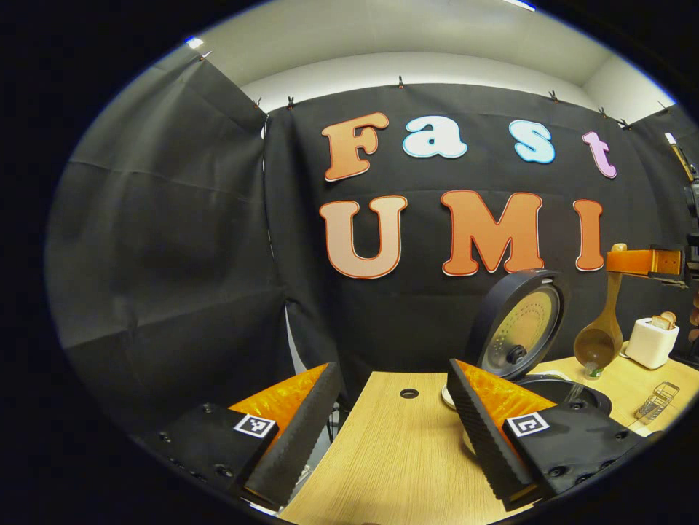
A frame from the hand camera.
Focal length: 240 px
Q: Find the distance between the spot at pixel column 239, row 114 and the camera. I need it in inches.
A: 29.1 in
Q: Which one is more in the foreground, the spot at pixel column 504, row 233 or the spot at pixel column 309, row 314?
A: The spot at pixel column 504, row 233
Q: Which is farther from the spot the photo was taken from, the spot at pixel column 398, row 401 or the spot at pixel column 315, row 312?
A: The spot at pixel column 315, row 312
Q: Need depth of the spot at pixel column 222, row 308 from the camera. I need it in inches.
A: 25.1 in
Q: Depth estimate for the spot at pixel column 572, row 282, please. I need it in inches.
A: 21.5 in
